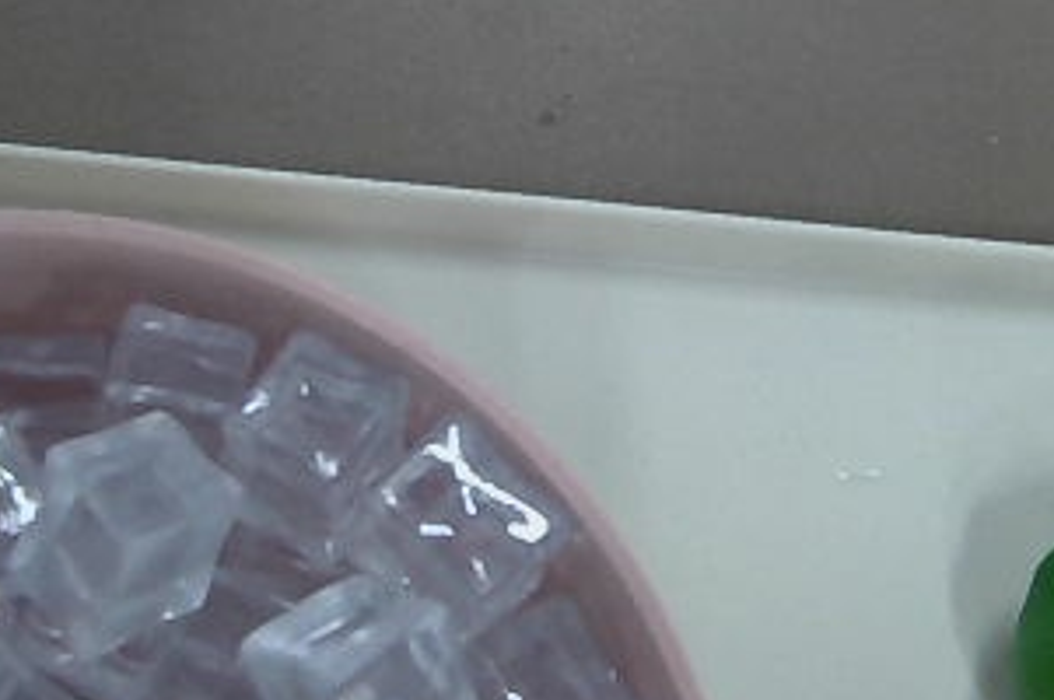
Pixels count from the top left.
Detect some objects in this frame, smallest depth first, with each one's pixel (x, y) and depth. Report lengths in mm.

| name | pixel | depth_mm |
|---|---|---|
| clear ice cube | [134, 523] | 219 |
| clear ice cube | [456, 523] | 228 |
| clear ice cube | [320, 421] | 229 |
| clear ice cube | [187, 369] | 231 |

